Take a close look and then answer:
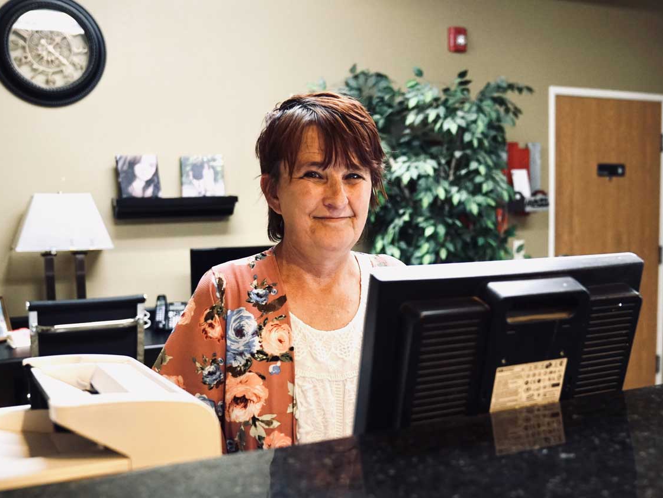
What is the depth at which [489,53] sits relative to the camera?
423cm

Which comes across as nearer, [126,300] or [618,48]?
[126,300]

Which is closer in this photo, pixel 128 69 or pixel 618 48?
pixel 128 69

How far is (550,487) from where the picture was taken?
2.13 feet

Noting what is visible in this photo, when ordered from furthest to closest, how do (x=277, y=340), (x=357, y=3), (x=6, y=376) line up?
(x=357, y=3), (x=6, y=376), (x=277, y=340)

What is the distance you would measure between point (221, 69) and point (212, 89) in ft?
0.41

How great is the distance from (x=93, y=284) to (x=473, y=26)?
9.03 ft

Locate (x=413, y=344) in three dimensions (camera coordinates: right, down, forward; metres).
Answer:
(0.10, 0.12, 0.81)

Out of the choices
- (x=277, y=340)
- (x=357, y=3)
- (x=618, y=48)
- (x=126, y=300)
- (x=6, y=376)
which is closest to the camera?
(x=277, y=340)

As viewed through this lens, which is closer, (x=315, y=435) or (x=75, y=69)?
(x=315, y=435)

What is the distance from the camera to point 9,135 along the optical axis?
3.21 m

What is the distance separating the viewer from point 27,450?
0.87 metres

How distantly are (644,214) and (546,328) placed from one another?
441 cm

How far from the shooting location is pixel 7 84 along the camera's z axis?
3.19 meters

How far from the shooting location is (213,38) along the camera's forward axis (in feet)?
11.6

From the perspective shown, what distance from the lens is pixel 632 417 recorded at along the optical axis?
34.2 inches

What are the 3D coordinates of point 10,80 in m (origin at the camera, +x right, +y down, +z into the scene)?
(-1.54, -0.80, 3.19)

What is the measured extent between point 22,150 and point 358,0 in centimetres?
202

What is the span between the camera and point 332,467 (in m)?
0.71

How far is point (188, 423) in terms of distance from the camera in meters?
0.78

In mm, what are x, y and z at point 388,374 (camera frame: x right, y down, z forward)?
(71, 156, 825)

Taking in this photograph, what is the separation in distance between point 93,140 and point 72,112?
0.55ft

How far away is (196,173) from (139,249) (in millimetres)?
495
